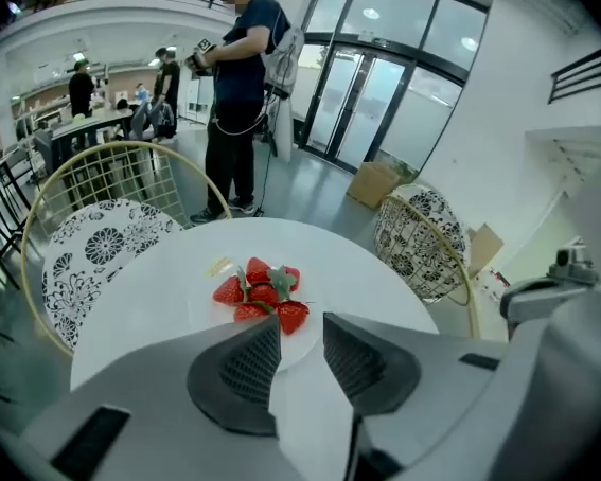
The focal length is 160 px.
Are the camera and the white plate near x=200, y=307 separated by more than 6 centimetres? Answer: yes
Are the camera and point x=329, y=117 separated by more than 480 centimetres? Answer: no
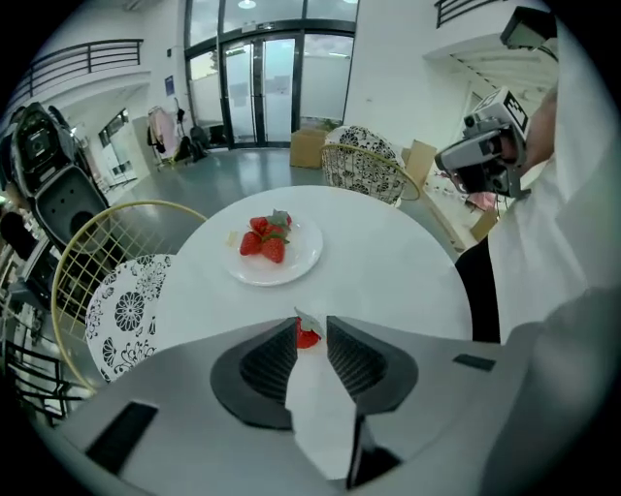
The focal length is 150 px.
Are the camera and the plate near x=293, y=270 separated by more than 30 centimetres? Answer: no
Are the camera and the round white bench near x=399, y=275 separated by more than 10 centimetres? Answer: yes
